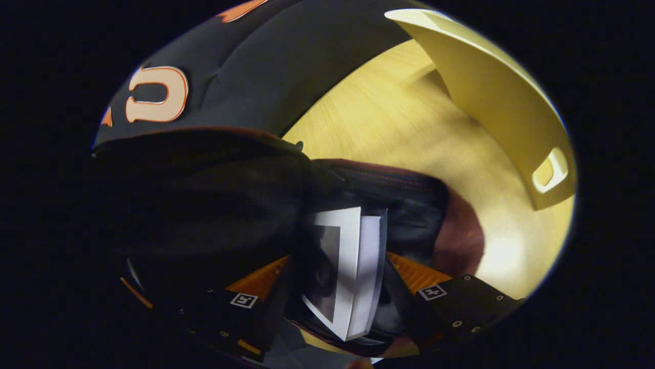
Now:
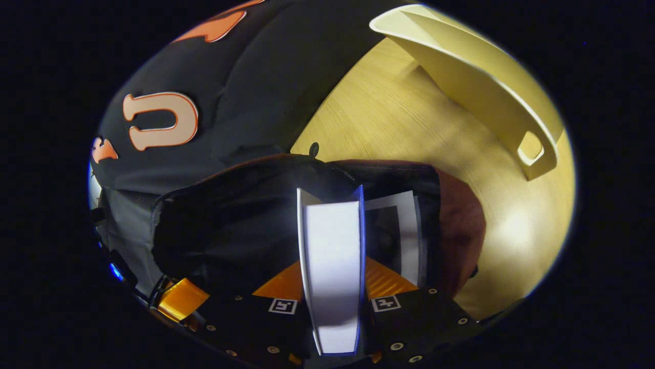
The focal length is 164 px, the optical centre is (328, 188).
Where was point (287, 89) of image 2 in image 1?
[283, 79]
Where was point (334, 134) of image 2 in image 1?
[323, 134]
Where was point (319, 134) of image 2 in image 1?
[307, 133]
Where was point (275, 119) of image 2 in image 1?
[264, 111]
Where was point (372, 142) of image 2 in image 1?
[361, 147]
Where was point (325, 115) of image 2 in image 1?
[316, 114]
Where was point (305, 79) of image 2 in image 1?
[304, 72]
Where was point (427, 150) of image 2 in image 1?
[423, 161]
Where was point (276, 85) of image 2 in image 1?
[272, 74]
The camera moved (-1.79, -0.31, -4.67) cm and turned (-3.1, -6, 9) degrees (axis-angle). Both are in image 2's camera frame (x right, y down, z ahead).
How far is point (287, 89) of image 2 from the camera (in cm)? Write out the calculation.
In image 1: (283, 79)
Lens distortion: too large to triangulate
Depth ≈ 35.3 cm
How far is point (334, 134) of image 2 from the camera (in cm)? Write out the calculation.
In image 1: (323, 134)
Lens distortion: too large to triangulate
Depth ≈ 41.0 cm
